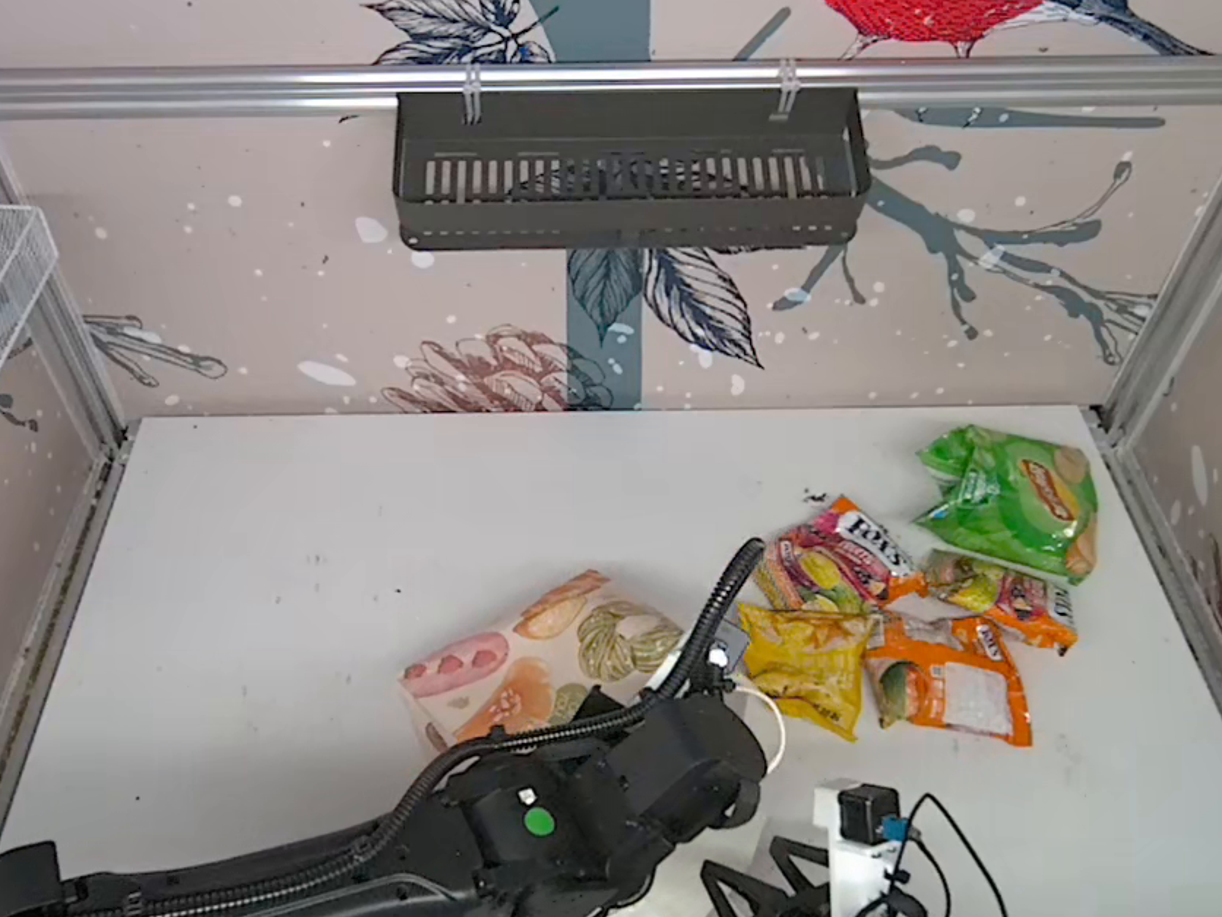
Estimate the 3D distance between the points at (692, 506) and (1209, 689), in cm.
52.7
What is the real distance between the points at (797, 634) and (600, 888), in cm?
49.5
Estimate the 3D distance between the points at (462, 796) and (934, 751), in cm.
58.1
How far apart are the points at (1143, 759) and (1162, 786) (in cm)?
2.7
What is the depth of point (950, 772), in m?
0.953
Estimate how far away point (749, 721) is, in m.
0.973
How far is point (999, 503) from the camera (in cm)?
104.2
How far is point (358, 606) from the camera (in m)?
1.070
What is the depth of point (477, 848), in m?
0.511
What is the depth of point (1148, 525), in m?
1.188
